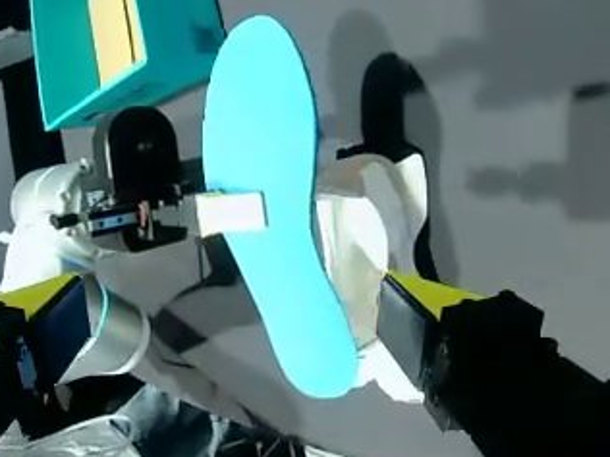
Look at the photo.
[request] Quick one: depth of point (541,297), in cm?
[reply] 36.8 cm
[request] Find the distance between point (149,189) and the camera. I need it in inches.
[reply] 11.4 in
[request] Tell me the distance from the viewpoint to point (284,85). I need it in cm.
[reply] 22.8 cm
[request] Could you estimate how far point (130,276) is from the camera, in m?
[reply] 0.829 m
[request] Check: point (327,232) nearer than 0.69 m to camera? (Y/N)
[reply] Y
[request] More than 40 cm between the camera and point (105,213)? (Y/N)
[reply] N
